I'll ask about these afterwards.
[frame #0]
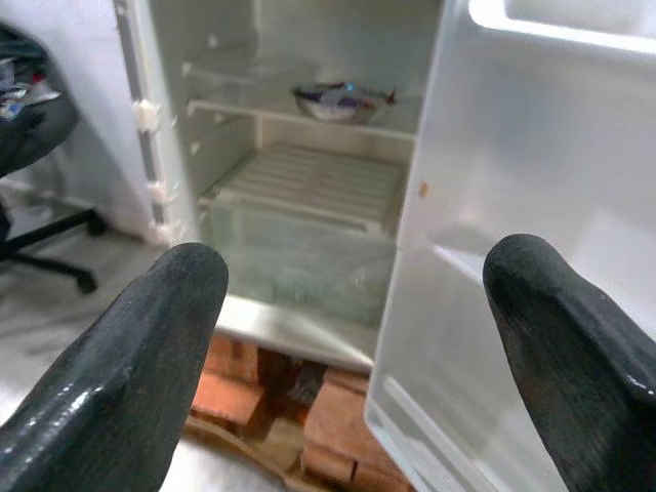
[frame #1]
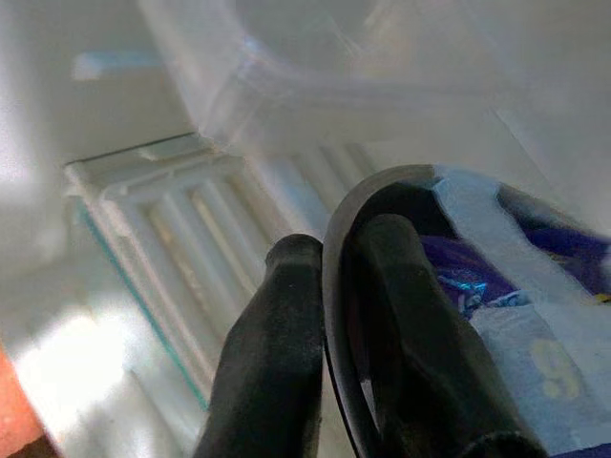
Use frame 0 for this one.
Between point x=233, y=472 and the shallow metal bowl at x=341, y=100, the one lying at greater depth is point x=233, y=472.
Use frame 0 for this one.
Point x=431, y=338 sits 457 mm from the camera.
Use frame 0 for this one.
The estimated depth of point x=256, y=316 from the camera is 802 mm.
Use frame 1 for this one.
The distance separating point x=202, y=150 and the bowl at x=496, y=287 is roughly 242 mm.
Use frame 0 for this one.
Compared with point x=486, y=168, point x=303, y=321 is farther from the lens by 431 mm.
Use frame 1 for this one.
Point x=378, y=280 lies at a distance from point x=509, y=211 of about 86 mm.
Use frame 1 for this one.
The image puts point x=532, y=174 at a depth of 284 mm.
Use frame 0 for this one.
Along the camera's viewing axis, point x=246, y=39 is 772 mm out.
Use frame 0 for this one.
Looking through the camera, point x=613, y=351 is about 61 mm away.
